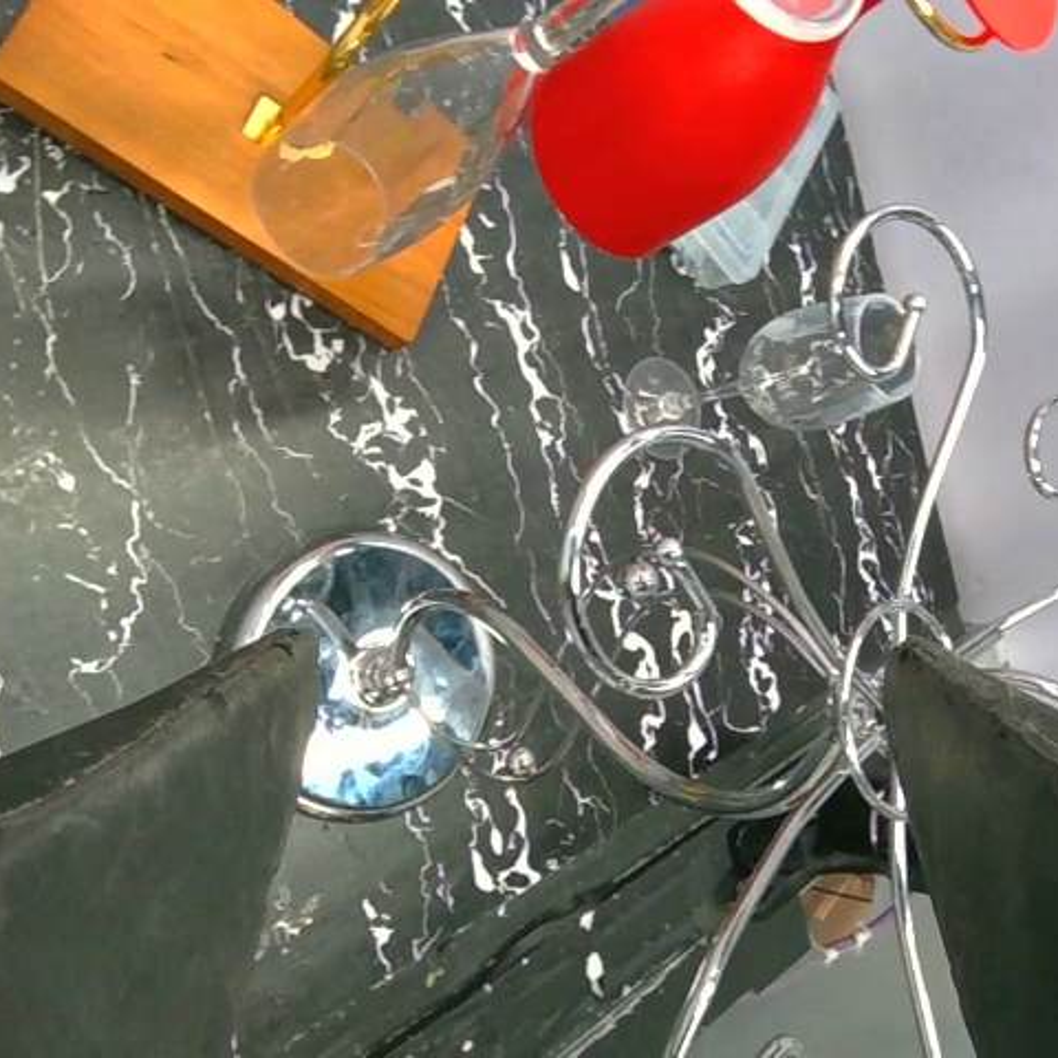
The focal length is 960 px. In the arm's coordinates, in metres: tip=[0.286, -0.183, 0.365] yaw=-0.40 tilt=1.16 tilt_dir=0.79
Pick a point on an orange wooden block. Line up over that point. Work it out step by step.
Orange wooden block: pixel (139, 78)
Where the gripper would land: (82, 665)
Error right in the image ≈ -0.003 m
Error up in the image ≈ 0.261 m
Image right, in the arm's axes = (cos(yaw), sin(yaw)) = (cos(-0.40), sin(-0.40)) = (0.921, -0.389)
Image up, in the arm's axes = (-sin(yaw), cos(yaw)) = (0.389, 0.921)
Move = error right · image right + error up · image up = -0.003 · (0.921, -0.389) + 0.261 · (0.389, 0.921) = (0.099, 0.242) m
Goal = tip + move = (0.286, -0.183) + (0.099, 0.242) = (0.385, 0.059) m
Distance to move = √(0.099² + 0.242²) = 0.261 m
Already lined up (within 0.02 m)? 0.261 ≥ 0.02, so no
